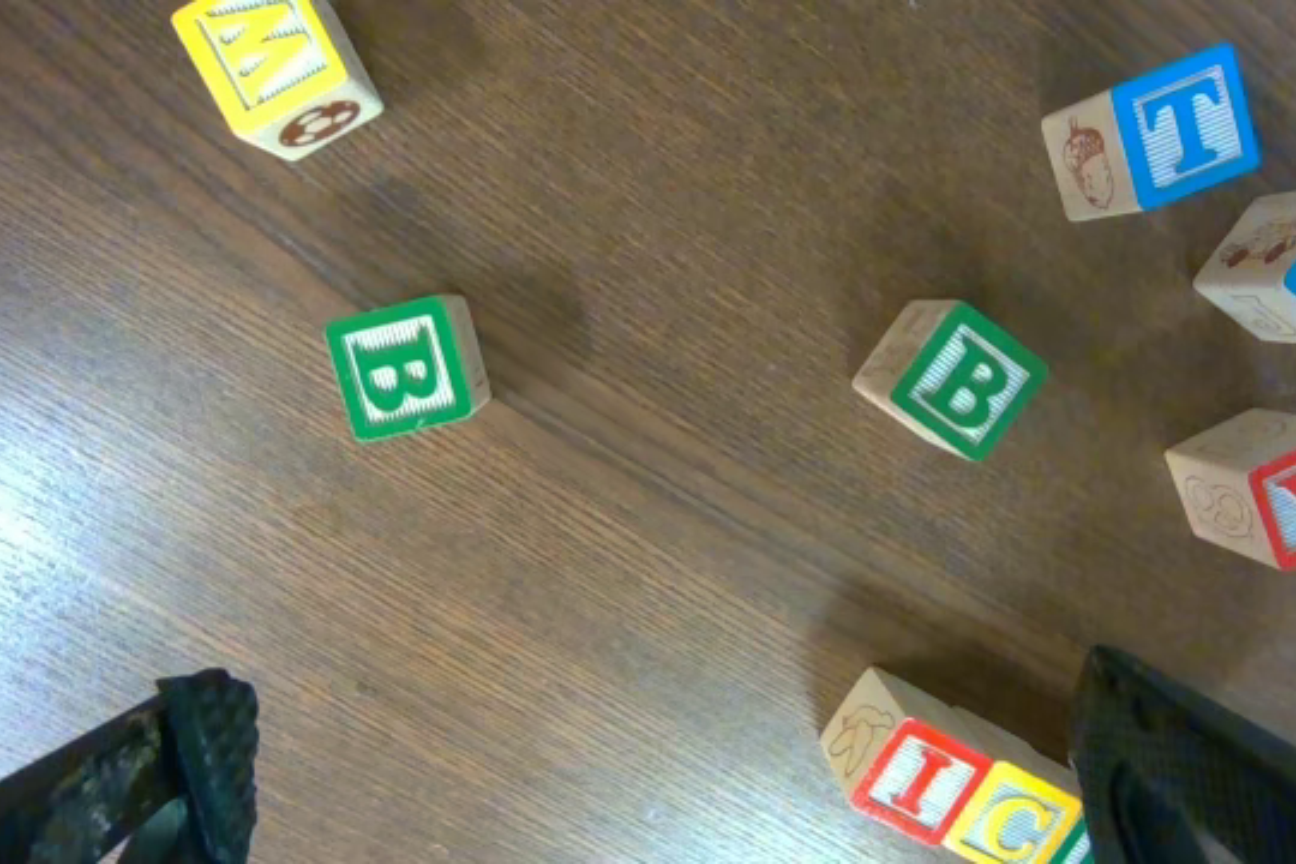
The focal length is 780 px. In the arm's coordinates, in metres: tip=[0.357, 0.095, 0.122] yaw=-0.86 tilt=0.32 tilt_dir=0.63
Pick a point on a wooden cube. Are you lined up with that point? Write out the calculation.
Wooden cube: pixel (1275, 476)
Spot straight below the gripper: (622, 488)
Offset right in the picture: about 0.168 m
Offset up in the picture: about 0.010 m
Picture right, in the arm's axes = (cos(yaw), sin(yaw)) = (cos(-0.86), sin(-0.86)) = (0.652, -0.758)
Picture up, in the arm's axes = (-sin(yaw), cos(yaw)) = (0.758, 0.652)
Move = offset right * picture right + offset up * picture up = 0.168 * (0.652, -0.758) + 0.010 * (0.758, 0.652) = (0.117, -0.121) m
New position = tip + move = (0.357, 0.095) + (0.117, -0.121) = (0.474, -0.026) m
Distance to move = sqrt(0.117^2 + (-0.121)^2) = 0.168 m
Lined up (within 0.02 m)? 0.168 >= 0.02, so no
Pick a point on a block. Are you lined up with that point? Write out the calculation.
Block: pixel (1148, 142)
Spot straight below the gripper: (622, 488)
Offset right in the picture: about 0.125 m
Offset up in the picture: about 0.092 m
Picture right, in the arm's axes = (cos(yaw), sin(yaw)) = (cos(-0.86), sin(-0.86)) = (0.652, -0.758)
Picture up, in the arm's axes = (-sin(yaw), cos(yaw)) = (0.758, 0.652)
Move = offset right * picture right + offset up * picture up = 0.125 * (0.652, -0.758) + 0.092 * (0.758, 0.652) = (0.151, -0.035) m
New position = tip + move = (0.357, 0.095) + (0.151, -0.035) = (0.508, 0.060) m
Distance to move = sqrt(0.151^2 + (-0.035)^2) = 0.155 m
Lined up (within 0.02 m)? 0.155 >= 0.02, so no
